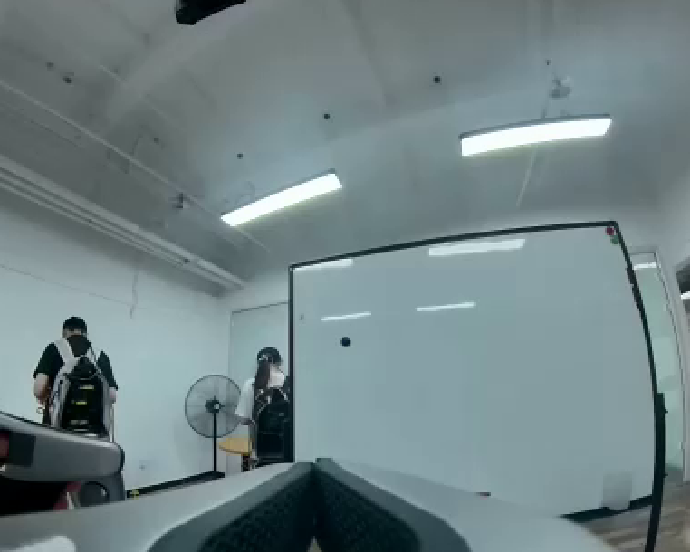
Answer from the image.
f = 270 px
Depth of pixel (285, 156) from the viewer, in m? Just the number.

2.861

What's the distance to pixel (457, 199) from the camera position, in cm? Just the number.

330.3

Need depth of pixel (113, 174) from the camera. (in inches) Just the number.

85.1

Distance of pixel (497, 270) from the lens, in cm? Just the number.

80.3

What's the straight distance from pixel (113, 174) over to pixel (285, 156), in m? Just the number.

1.784

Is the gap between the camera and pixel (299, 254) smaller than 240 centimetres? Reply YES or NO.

NO

